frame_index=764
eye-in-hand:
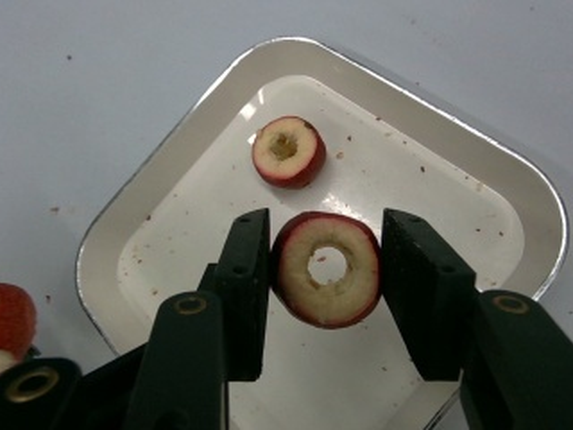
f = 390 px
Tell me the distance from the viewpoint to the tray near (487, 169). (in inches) The camera is 5.5 in from the tray near (487, 169).
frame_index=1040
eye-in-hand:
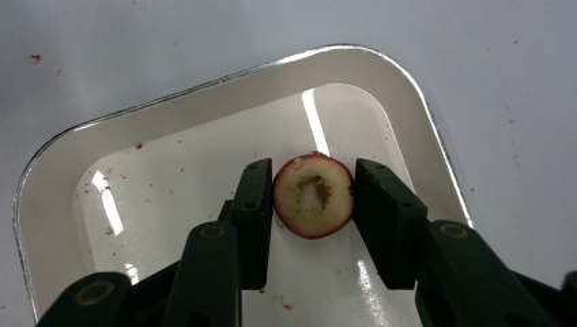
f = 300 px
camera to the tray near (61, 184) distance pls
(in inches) About 4.5 in.
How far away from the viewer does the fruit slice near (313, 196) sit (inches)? It's roughly 3.3 in from the lens.
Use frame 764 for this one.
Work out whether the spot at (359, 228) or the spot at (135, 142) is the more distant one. The spot at (135, 142) is further.
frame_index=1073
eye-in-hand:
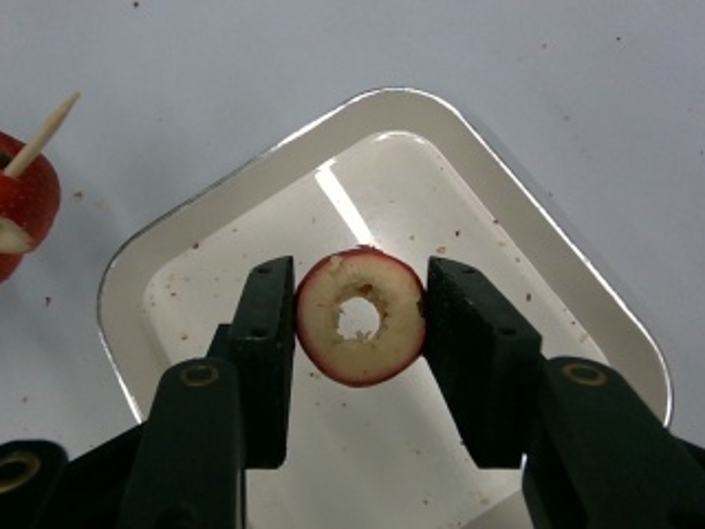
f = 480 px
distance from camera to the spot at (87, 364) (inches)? Close to 7.0 in.
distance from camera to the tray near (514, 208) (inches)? Close to 6.7 in.
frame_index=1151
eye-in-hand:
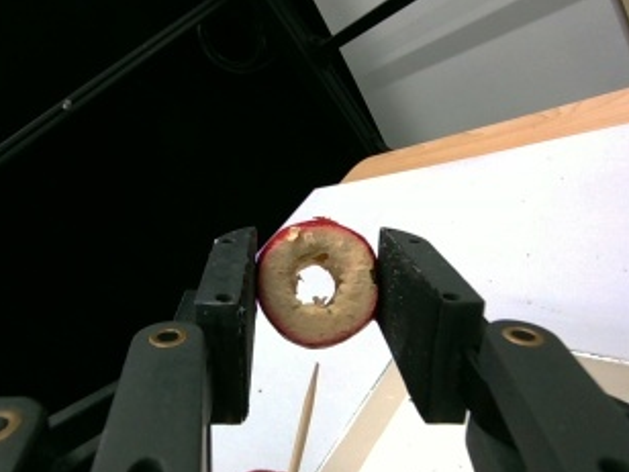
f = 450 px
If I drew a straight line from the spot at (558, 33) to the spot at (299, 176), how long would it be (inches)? About 32.5 in apart.
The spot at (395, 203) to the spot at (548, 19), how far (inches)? Just about 45.2 in.
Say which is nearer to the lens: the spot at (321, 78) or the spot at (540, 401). It's the spot at (540, 401).
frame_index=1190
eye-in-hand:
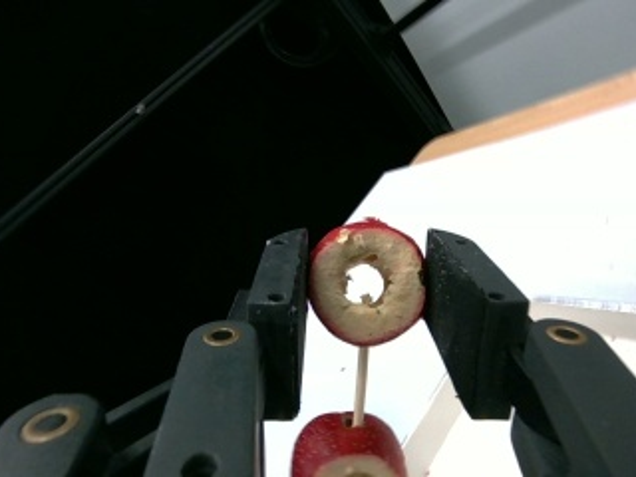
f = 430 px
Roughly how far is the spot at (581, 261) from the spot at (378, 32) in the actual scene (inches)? It comes to 45.6 in.
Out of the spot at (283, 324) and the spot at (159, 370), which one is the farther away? It would be the spot at (159, 370).
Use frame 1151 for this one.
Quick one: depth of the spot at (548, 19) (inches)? The depth is 50.5 in.
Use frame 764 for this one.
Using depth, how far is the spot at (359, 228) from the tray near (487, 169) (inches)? Around 3.3 in, point to point.
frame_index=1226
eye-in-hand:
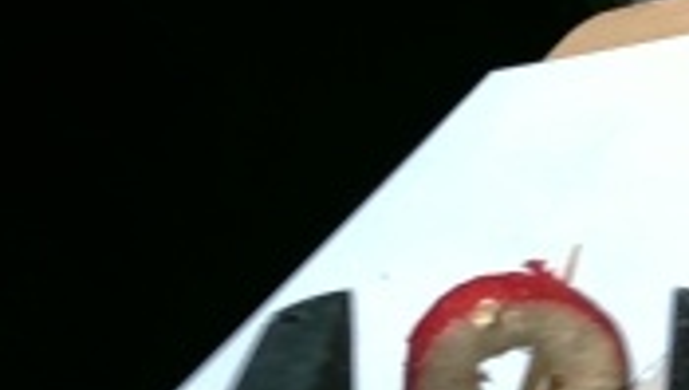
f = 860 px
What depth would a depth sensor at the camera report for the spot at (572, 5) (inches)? Roughly 55.9 in.
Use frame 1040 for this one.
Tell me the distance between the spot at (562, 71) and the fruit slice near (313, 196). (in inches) 4.8 in
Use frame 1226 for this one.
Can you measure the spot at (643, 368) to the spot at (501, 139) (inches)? They're about 10.3 in apart.
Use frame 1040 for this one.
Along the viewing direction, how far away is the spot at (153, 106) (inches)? Estimated at 4.2 in.
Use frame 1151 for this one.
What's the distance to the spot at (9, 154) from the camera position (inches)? Roughly 36.4 in from the viewpoint.
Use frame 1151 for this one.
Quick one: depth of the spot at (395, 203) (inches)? Maybe 18.2 in.
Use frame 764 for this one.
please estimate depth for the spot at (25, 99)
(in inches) Roughly 9.6 in from the viewpoint.
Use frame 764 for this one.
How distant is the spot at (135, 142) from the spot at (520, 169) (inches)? Close to 7.0 in.
